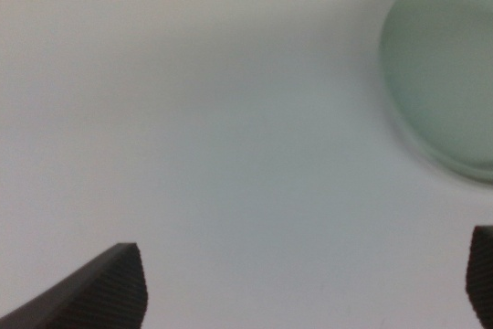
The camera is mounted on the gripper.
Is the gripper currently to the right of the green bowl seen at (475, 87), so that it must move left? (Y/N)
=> N
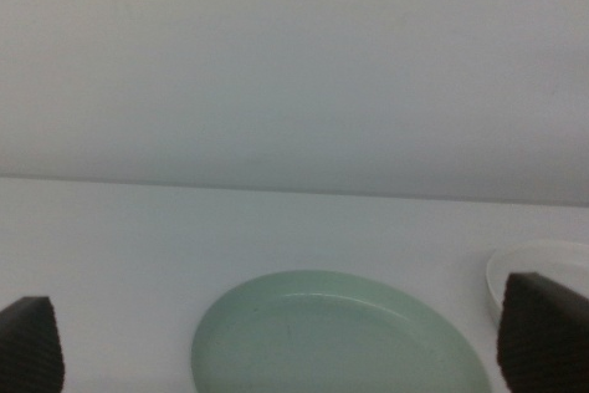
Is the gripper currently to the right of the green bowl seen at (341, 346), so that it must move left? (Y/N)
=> N
